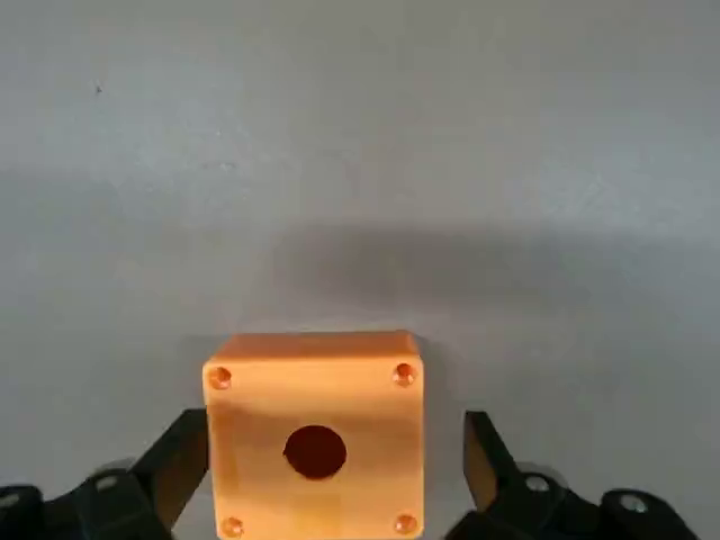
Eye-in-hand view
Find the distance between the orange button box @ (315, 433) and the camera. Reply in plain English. From the lens, the orange button box @ (315, 433) is about 15.5 centimetres away.
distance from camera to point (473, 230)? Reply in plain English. As far as I can tell, point (473, 230) is 17.5 centimetres from the camera.
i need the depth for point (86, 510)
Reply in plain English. Seen from the camera, point (86, 510) lies at a depth of 8.8 centimetres.
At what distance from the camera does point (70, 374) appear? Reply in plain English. Point (70, 374) lies at roughly 18.1 centimetres from the camera.
